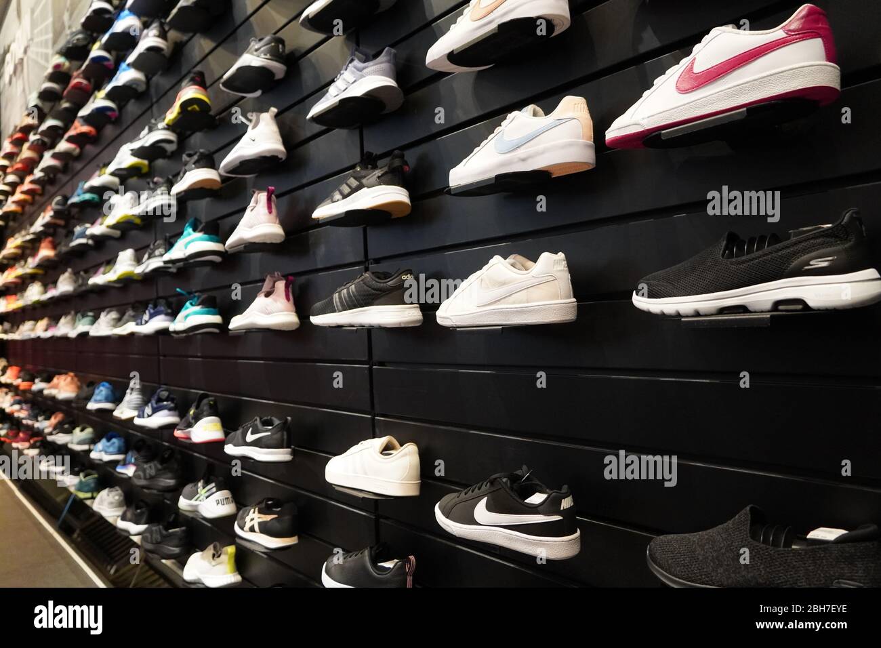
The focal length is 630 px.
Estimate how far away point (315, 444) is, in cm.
150.4
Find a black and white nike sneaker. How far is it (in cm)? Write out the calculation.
Position in the image: (514, 515)
Edges: (438, 503), (577, 527)
Apparent span = √((577 - 438)² + (527 - 503)²) = 141 px
Real span ≈ 21.1 cm
Depth = focal length · real span / apparent span = 630 · 21.1 / 141 = 94.3 cm
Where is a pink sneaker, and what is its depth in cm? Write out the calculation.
Position in the image: (270, 308)
Edges: (230, 330), (293, 282)
Apparent span = √((293 - 230)² + (330 - 282)²) = 79 px
Real span ≈ 18.1 cm
Depth = focal length · real span / apparent span = 630 · 18.1 / 79 = 144.3 cm
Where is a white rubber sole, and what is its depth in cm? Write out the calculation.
Position in the image: (514, 538)
Edges: (438, 522), (579, 550)
Apparent span = √((579 - 438)² + (550 - 522)²) = 144 px
Real span ≈ 21.0 cm
Depth = focal length · real span / apparent span = 630 · 21.0 / 144 = 91.9 cm
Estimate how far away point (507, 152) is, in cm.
96.0
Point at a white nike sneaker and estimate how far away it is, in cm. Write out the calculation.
Position in the image: (528, 150)
Edges: (449, 185), (592, 122)
Apparent span = √((592 - 449)² + (185 - 122)²) = 156 px
Real span ≈ 23.3 cm
Depth = focal length · real span / apparent span = 630 · 23.3 / 156 = 94.1 cm
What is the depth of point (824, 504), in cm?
80.2
